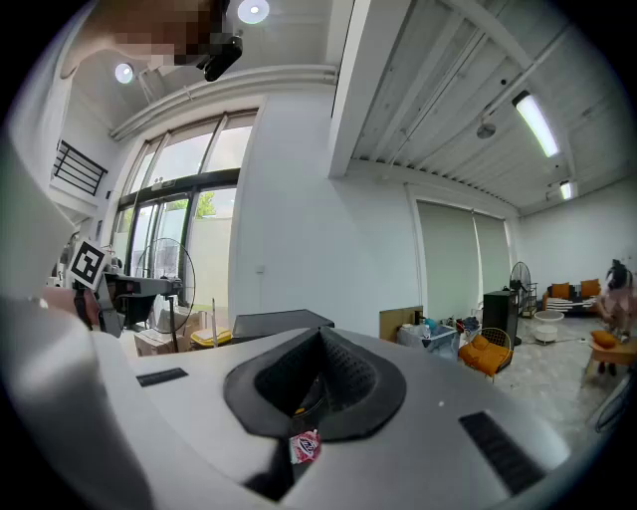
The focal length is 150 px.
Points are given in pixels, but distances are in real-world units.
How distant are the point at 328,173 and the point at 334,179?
0.116 meters

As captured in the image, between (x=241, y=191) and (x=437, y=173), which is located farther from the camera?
(x=437, y=173)

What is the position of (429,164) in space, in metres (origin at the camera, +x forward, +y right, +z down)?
(1.775, 1.646, -1.325)

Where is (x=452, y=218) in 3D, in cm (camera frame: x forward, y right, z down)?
(216.8, 239.5, -61.6)

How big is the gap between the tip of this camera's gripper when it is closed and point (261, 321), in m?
1.039

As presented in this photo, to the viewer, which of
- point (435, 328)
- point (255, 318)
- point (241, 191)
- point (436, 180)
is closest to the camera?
point (255, 318)

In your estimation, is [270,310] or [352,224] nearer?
[270,310]

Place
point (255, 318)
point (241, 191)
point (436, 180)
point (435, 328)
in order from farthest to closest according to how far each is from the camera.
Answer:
point (436, 180)
point (241, 191)
point (435, 328)
point (255, 318)

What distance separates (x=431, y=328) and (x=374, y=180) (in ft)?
6.717

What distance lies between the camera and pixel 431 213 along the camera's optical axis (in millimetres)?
2121

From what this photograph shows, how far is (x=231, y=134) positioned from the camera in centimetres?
225.4

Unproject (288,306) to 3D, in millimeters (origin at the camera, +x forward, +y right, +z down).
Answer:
(1574, -355, 592)

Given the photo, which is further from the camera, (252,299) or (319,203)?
(319,203)

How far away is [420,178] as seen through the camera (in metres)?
1.907

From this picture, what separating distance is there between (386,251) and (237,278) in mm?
1809

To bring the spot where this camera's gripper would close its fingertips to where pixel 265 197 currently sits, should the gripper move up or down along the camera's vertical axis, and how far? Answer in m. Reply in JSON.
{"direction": "up", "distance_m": 0.736}

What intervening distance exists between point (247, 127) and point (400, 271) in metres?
3.744

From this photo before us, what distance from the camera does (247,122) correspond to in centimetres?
233.9

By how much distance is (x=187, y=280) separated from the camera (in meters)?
1.810

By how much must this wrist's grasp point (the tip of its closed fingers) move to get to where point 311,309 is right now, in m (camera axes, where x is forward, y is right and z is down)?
(1.483, -0.097, 0.574)

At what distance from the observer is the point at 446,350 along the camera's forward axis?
1.079 m

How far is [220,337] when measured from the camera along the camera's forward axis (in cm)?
121.9

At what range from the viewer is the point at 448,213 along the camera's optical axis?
7.133 feet

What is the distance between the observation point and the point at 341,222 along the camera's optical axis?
1.771 m

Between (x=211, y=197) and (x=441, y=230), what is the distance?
12.536ft

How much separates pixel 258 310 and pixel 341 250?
1168 millimetres

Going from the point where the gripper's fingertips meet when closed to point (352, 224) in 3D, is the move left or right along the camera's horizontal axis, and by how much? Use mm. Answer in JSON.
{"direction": "right", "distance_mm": 401}
